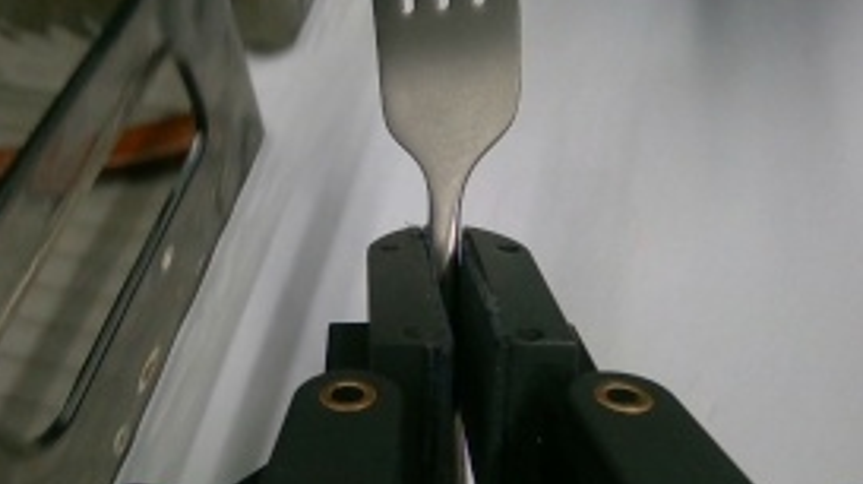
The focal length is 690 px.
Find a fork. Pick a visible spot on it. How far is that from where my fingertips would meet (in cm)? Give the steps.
Where the fingertips would meet: pixel (441, 289), depth ≈ 11.4 cm
Fork: pixel (450, 45), depth ≈ 10.1 cm
Ahead = object depth - fingertip depth = 10.1 - 11.4 = -1.3 cm
Right of the fingertips ≈ 0.0 cm
Down from the fingertips ≈ -3.7 cm
Distance = √(ahead² + right² + down²) = √((-1.3)² + 0.0² + (-3.7)²) = 3.9 cm
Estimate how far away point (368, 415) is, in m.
0.068
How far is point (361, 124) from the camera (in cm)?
21.1
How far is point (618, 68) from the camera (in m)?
0.219
